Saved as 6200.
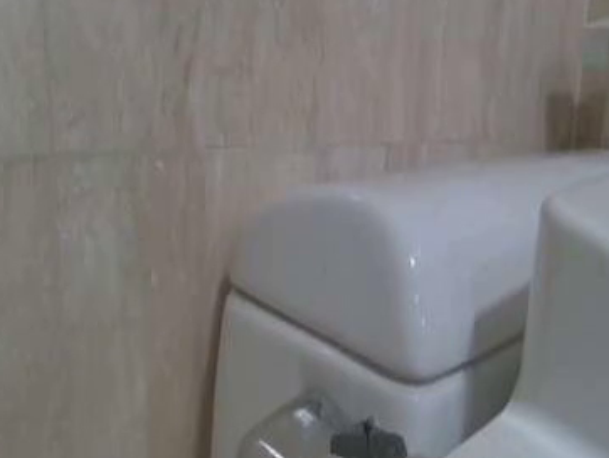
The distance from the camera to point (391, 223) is 27.4 cm.
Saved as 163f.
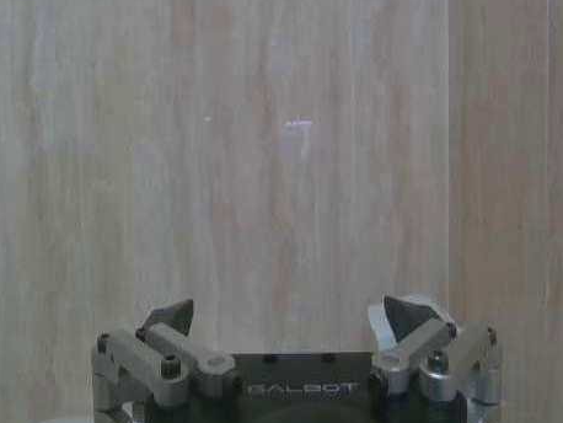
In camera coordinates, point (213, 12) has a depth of 64.7 cm.
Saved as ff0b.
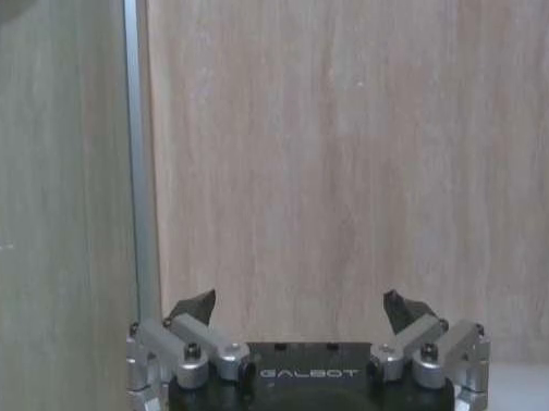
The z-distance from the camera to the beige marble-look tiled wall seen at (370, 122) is 67.4 cm.
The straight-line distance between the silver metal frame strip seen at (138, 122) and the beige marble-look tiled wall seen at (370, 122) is 45.0 cm.
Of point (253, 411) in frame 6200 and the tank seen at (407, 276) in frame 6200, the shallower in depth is the tank seen at (407, 276) in frame 6200.
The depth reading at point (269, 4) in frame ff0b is 67.6 cm.
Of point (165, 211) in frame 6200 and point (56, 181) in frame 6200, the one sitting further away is point (165, 211) in frame 6200.
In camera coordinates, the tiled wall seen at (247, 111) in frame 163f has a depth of 66.1 cm.
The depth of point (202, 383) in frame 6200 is 38.5 cm.
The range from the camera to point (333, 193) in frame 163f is 67.3 cm.
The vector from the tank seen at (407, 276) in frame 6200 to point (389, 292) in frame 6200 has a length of 1.1 cm.
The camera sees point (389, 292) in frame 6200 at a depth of 26.4 cm.
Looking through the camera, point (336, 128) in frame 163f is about 66.4 cm away.
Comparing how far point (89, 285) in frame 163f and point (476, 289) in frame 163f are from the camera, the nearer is point (476, 289) in frame 163f.
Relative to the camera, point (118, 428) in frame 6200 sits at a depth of 34.0 cm.
